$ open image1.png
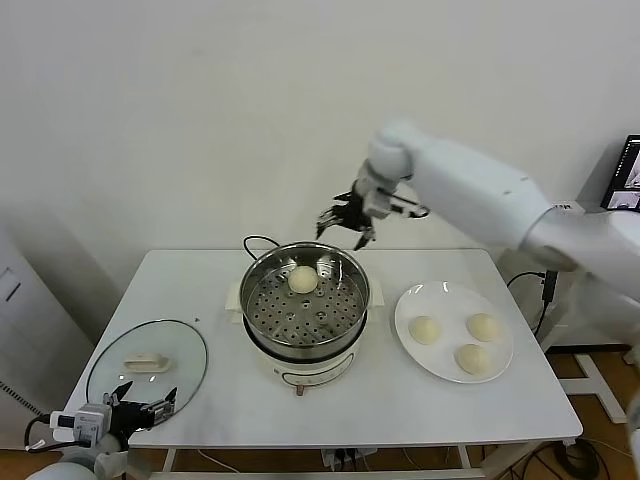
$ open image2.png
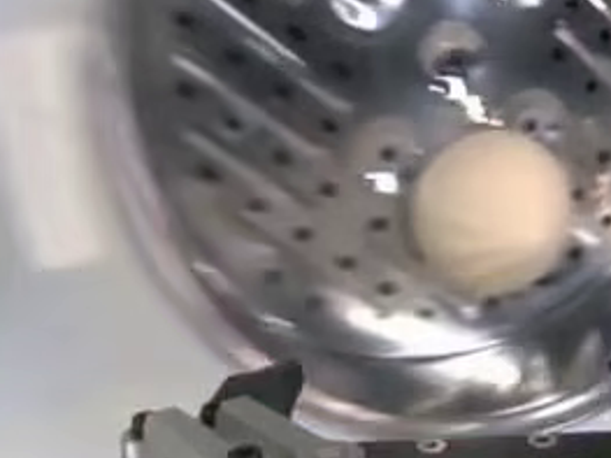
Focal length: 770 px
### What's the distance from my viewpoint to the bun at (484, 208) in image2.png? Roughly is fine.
That's 315 mm.

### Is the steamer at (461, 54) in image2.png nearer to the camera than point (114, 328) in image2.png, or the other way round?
the steamer at (461, 54) in image2.png

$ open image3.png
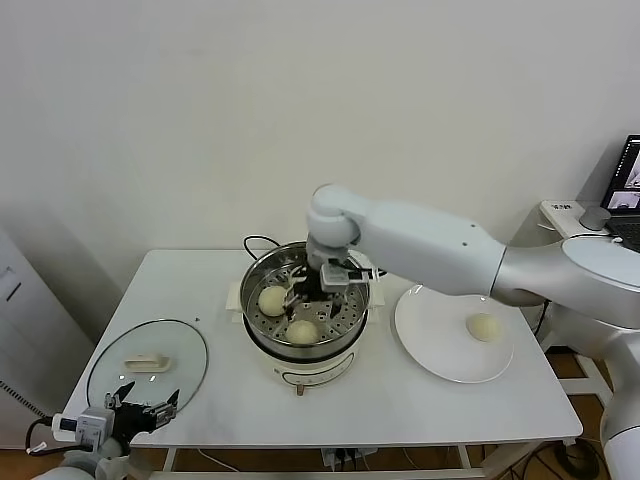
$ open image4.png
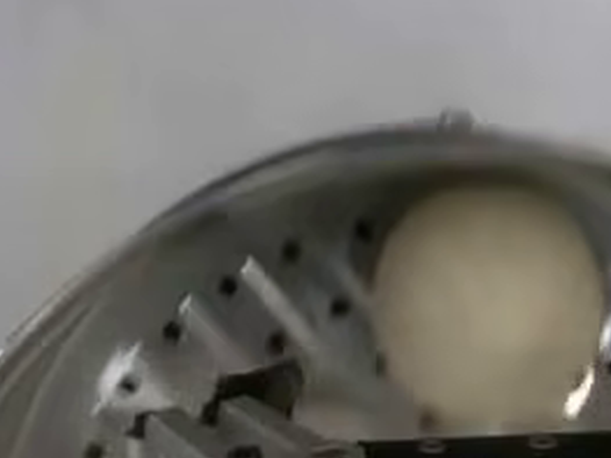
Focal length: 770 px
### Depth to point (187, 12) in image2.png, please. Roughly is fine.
That's 308 mm.

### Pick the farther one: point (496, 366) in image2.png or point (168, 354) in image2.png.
Point (168, 354) in image2.png is the farther one.

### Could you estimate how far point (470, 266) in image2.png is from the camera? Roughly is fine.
It's about 323 mm away.

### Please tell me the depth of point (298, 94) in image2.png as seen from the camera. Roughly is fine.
Depth: 328 mm.

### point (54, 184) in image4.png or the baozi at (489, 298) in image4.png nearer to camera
The baozi at (489, 298) in image4.png is nearer the lens.

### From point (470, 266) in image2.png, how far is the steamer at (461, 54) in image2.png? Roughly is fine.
I'd say 95 mm.

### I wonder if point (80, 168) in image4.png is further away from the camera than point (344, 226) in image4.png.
Yes.

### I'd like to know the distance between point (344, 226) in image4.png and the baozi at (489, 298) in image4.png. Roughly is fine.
Around 60 mm.

